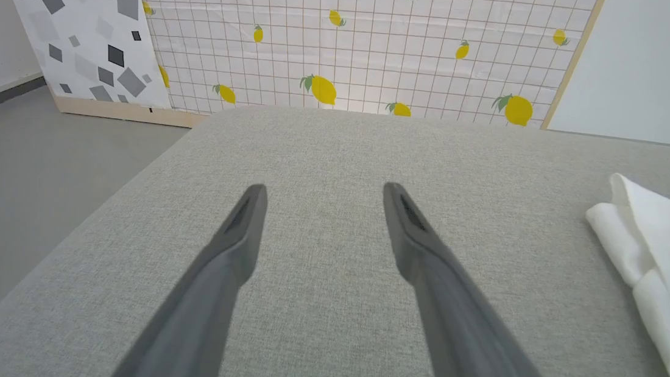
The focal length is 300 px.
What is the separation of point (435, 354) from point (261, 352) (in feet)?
0.47

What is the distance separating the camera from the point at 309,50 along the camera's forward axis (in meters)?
0.87

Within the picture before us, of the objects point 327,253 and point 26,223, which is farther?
point 26,223

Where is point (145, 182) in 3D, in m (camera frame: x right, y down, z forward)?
(-0.202, -0.006, 0.306)

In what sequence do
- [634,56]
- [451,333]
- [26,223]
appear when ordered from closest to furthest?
[451,333] → [26,223] → [634,56]

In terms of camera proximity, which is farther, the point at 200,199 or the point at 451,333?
the point at 200,199

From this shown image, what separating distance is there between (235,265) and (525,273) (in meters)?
0.23

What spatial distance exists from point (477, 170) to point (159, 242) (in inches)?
12.44

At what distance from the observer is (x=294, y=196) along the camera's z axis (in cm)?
29.3

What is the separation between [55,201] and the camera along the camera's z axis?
78.7cm

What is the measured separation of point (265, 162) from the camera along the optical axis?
0.34 meters

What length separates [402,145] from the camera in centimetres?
36.8

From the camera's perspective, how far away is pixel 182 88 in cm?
99.7

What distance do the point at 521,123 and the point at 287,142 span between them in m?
0.83

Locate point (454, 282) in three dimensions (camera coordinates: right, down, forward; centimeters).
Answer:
(3.2, 2.5, 8.3)

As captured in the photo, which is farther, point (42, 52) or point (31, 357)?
point (42, 52)

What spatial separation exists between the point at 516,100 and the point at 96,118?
153.7 cm

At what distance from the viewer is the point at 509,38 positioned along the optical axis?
30.88 inches

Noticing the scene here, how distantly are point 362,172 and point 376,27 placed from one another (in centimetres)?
65.3

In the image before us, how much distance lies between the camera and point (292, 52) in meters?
0.88

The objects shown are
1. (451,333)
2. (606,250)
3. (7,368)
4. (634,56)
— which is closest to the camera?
(451,333)

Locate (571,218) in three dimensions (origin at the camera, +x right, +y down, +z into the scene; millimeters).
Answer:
(206, 26, 271)

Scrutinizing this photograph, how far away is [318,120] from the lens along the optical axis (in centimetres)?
42.5
